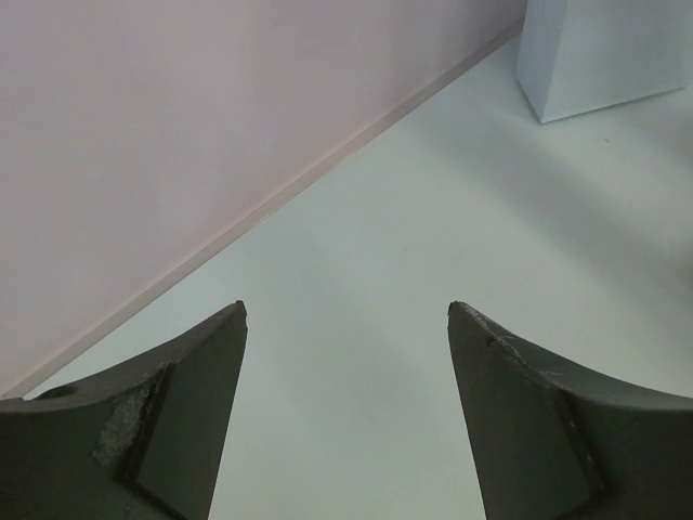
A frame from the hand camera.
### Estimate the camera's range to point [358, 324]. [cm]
54.0 cm

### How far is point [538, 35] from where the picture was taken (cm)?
52.6 cm

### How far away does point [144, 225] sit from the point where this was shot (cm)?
54.2 cm

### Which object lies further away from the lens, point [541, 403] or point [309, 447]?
point [309, 447]

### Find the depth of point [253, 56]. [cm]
47.2 cm

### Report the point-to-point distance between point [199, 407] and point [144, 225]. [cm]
50.0 cm

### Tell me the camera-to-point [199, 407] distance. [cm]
10.5 cm

